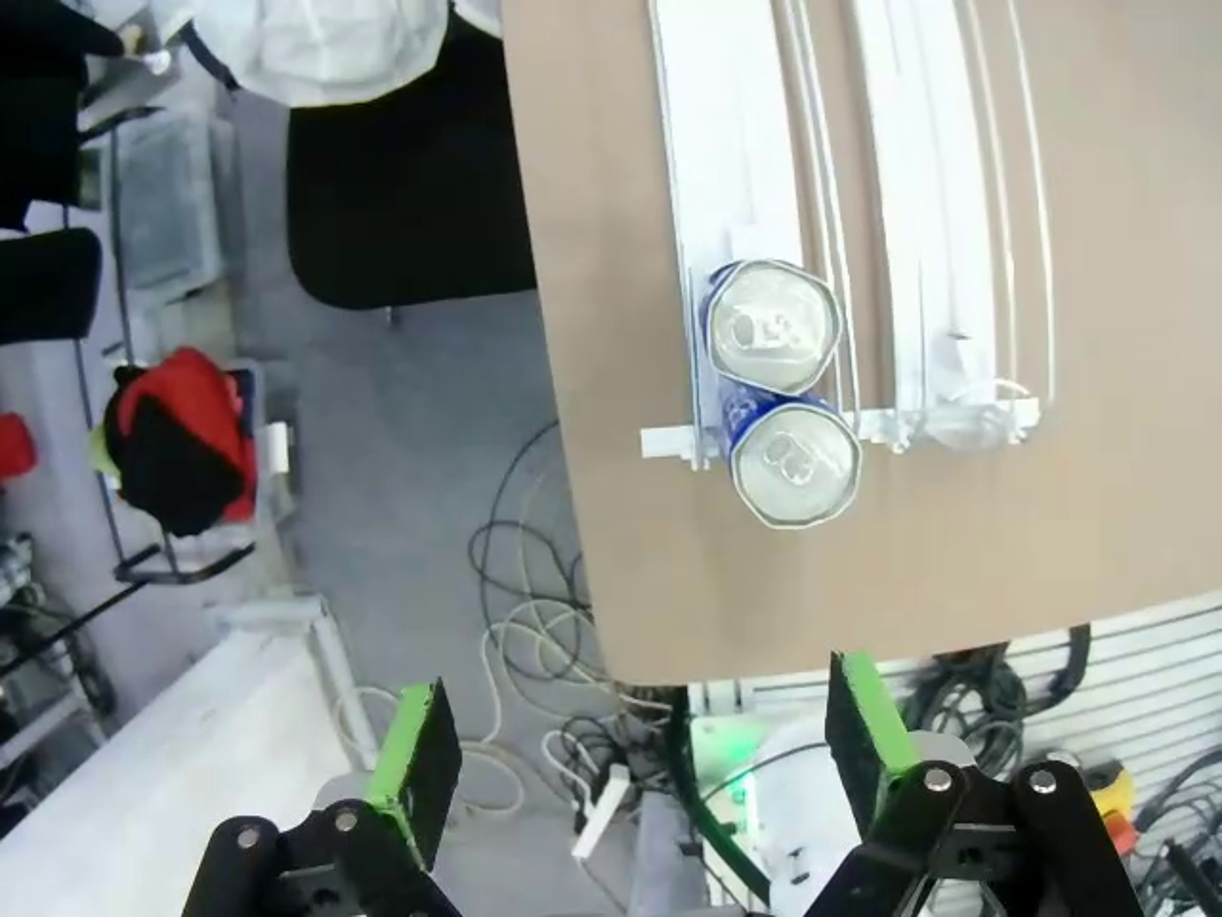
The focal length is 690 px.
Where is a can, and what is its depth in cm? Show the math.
Pixel: (770, 316)
Edge pixels: (703, 302), (836, 346)
Apparent span = √((836 − 703)² + (346 − 302)²) = 140 px
Real span ≈ 5.3 cm
Depth = focal length × real span / apparent span = 690 × 5.3 / 140 = 26.1 cm
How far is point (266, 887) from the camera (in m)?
0.080
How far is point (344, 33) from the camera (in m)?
0.598
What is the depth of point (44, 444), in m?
1.543
